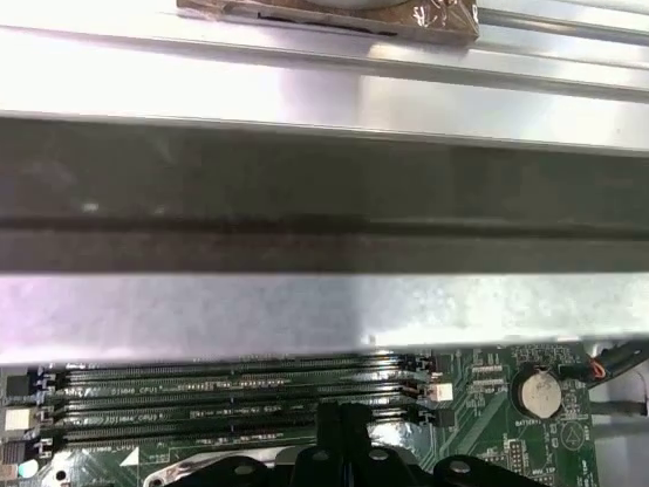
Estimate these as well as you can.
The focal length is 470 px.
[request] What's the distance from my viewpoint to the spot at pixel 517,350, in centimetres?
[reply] 20.7 cm.
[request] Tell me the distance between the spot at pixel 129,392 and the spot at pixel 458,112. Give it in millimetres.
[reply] 205 mm.
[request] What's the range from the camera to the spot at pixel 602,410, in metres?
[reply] 0.234 m.
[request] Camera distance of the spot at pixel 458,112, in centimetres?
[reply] 24.7 cm.
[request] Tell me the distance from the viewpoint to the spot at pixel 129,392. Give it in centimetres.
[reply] 16.6 cm.
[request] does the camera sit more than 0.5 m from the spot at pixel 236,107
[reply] No.
